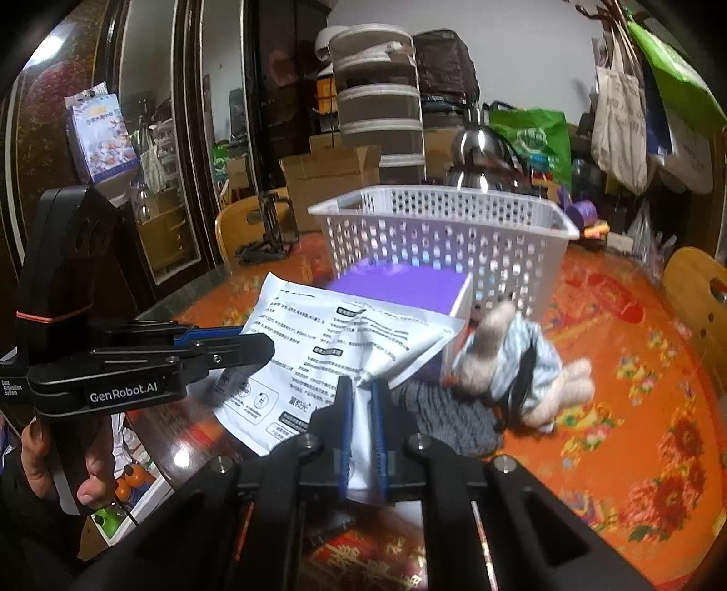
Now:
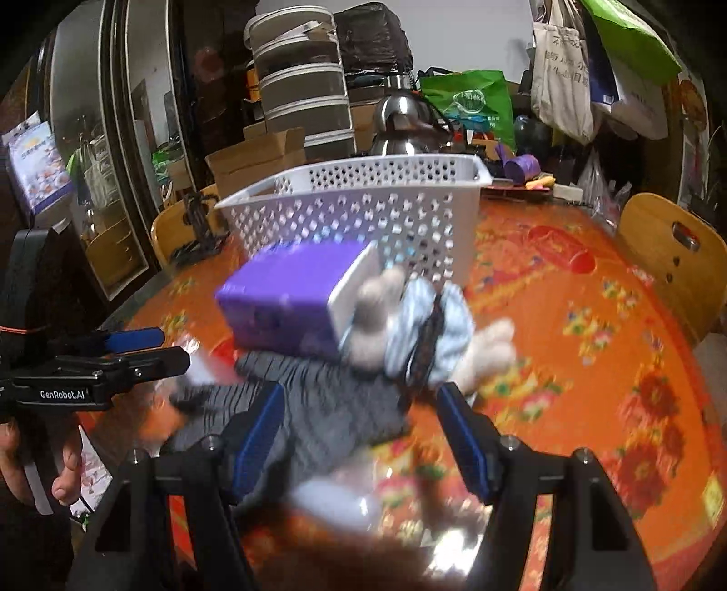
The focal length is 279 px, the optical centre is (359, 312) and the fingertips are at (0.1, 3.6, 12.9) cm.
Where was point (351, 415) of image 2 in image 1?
[455, 433]
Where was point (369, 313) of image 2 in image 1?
[491, 340]
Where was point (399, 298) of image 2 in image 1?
[507, 330]
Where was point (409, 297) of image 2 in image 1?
[513, 330]
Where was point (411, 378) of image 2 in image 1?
[511, 403]
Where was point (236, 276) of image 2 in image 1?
[335, 284]
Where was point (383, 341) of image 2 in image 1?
[492, 367]
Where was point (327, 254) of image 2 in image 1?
[416, 278]
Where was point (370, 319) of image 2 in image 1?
[490, 346]
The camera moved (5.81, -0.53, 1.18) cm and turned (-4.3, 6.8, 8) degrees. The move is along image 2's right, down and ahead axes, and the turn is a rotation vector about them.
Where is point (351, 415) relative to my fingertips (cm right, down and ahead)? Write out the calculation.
Match in image 1: (455, 433)
Lens distortion: too large to triangulate
Depth by eye ~ 16.6 cm
Right of the camera ~ -0.5 cm
Down from the camera ~ 6.5 cm
Offset = (right, down, depth) - fingertips = (-0.5, 6.5, 16.6) - (0.1, 3.6, 12.9) = (-0.6, 2.9, 3.7) cm
Between the fingers? no
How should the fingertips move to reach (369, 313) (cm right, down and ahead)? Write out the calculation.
Match in image 1: (491, 340)
Lens distortion: too large to triangulate
Depth by eye ~ 15.7 cm
Right of the camera = (x - centre x) * depth / focal length = (369 - 359) * 15.7 / 279 = 0.6 cm
Down from the camera = (y - centre y) * depth / focal length = (313 - 312) * 15.7 / 279 = 0.1 cm
Offset = (right, down, depth) - fingertips = (0.6, 0.1, 15.7) - (0.1, 3.6, 12.9) = (0.5, -3.5, 2.8) cm
Between the fingers? no
